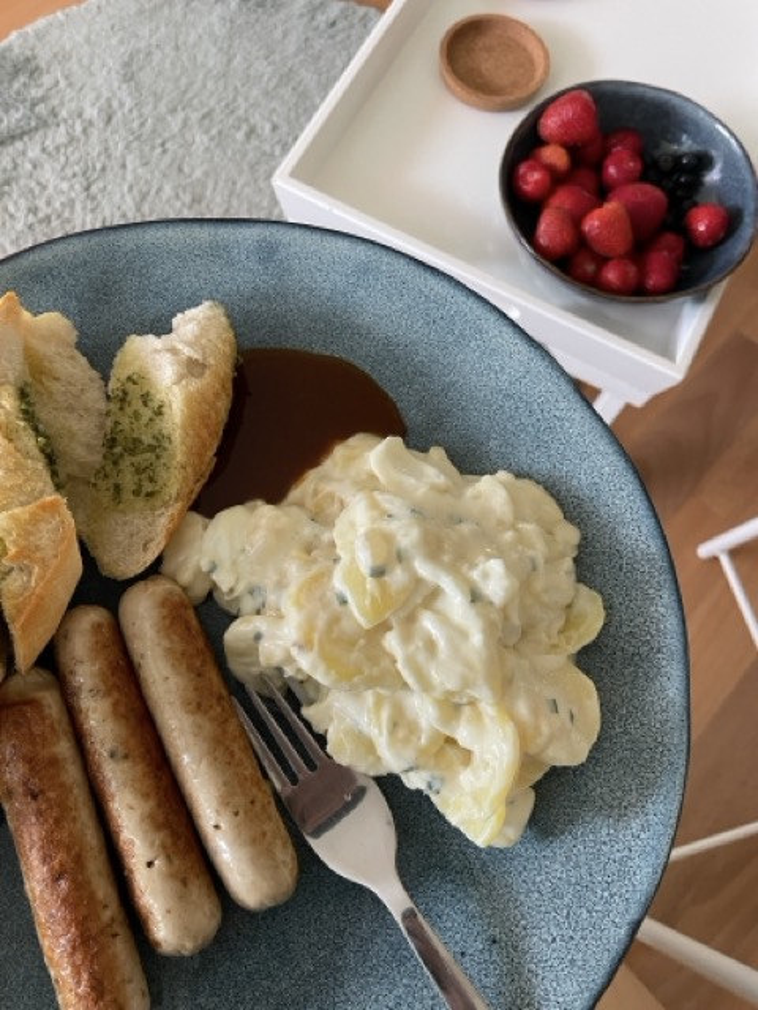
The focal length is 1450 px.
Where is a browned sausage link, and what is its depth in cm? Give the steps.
Position in the image: (136, 786)
Edge pixels: (73, 609), (193, 950)
Size in pixels = sqrt((193 - 73)^2 + (950 - 609)^2) = 361 px
True size ≈ 10.3 cm
Distance from the camera = focal length * true size / size in pixels = 1450 * 10.3 / 361 = 41.4 cm
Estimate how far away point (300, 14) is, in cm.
66.1
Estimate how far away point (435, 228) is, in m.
0.54
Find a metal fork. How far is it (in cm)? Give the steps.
Position in the image: (352, 835)
Edge pixels: (248, 690), (476, 1009)
Size in pixels = sqrt((476 - 248)^2 + (1009 - 690)^2) = 392 px
True size ≈ 11.5 cm
Distance from the camera = focal length * true size / size in pixels = 1450 * 11.5 / 392 = 42.5 cm
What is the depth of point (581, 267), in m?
0.52
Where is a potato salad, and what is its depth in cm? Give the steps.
Position in the image: (412, 620)
Edge pixels: (245, 504), (586, 750)
Size in pixels = sqrt((586 - 245)^2 + (750 - 504)^2) = 420 px
True size ≈ 12.2 cm
Distance from the camera = focal length * true size / size in pixels = 1450 * 12.2 / 420 = 42.1 cm
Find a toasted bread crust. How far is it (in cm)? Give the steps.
Position in the image: (185, 425)
Edge pixels: (112, 576), (210, 302)
Size in pixels = sqrt((210 - 112)^2 + (576 - 302)^2) = 291 px
True size ≈ 9.1 cm
Distance from the camera = focal length * true size / size in pixels = 1450 * 9.1 / 291 = 45.3 cm
